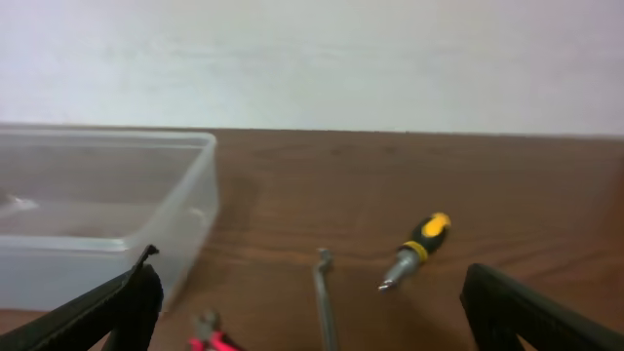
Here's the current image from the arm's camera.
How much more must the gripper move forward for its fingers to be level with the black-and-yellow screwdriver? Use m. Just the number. 0.203
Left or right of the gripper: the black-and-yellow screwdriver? right
